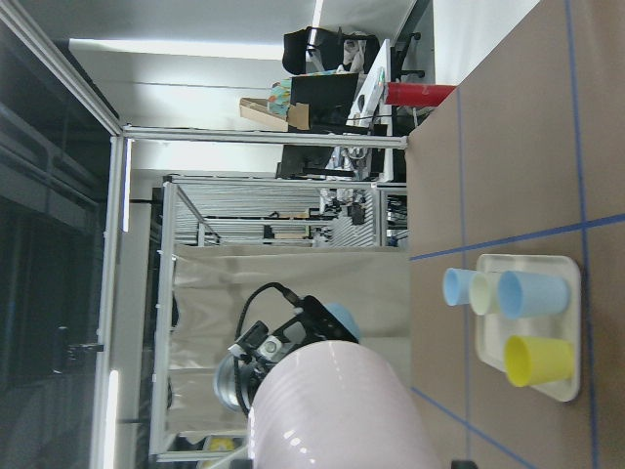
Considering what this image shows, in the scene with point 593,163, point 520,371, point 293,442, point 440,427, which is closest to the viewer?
point 293,442

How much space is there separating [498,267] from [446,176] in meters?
0.347

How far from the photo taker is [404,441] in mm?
129

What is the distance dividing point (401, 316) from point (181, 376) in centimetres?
98.4

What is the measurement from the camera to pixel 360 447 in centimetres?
12.3

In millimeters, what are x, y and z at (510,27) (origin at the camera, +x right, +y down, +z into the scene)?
(462, -482, 1059)

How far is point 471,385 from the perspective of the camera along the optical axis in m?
1.006

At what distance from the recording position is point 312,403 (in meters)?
0.141

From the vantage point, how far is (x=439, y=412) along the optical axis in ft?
3.873

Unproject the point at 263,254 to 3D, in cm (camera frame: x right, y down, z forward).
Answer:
(-22.1, 9.4, 197.3)

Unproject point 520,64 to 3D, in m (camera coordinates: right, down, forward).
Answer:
(0.384, -0.311, 0.834)

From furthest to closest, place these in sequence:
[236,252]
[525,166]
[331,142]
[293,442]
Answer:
1. [236,252]
2. [331,142]
3. [525,166]
4. [293,442]

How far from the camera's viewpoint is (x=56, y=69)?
0.941m

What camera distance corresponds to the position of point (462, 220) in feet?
3.508

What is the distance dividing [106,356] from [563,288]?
1.164 m

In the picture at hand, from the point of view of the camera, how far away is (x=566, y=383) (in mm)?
683

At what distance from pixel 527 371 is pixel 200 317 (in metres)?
1.494

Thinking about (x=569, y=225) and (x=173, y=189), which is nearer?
(x=569, y=225)

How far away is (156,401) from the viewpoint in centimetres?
184.4

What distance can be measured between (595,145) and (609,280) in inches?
7.58

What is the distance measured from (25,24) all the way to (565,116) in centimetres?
94.5

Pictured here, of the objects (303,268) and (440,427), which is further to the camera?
(303,268)

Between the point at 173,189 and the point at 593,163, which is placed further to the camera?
the point at 173,189
